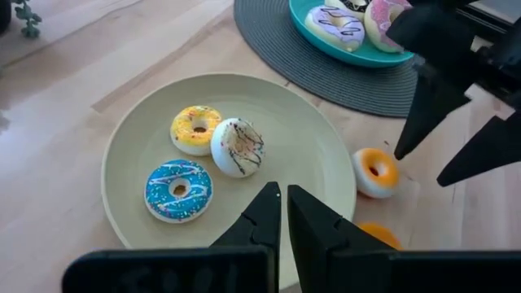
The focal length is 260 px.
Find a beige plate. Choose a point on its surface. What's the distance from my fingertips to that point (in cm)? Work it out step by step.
Where the fingertips would meet: at (287, 195), depth ≈ 11.0 cm
Beige plate: at (326, 155), depth ≈ 24.5 cm
Forward = object depth - fingertip depth = 24.5 - 11.0 = 13.5 cm
Right of the fingertips ≈ 4.8 cm
Down from the fingertips ≈ -1.4 cm
Distance = sqrt(forward^2 + right^2 + down^2) = sqrt(13.5^2 + 4.8^2 + (-1.4)^2) = 14.4 cm
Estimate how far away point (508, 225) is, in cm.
25.9
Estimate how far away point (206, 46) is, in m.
0.32
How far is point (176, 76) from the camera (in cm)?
28.1
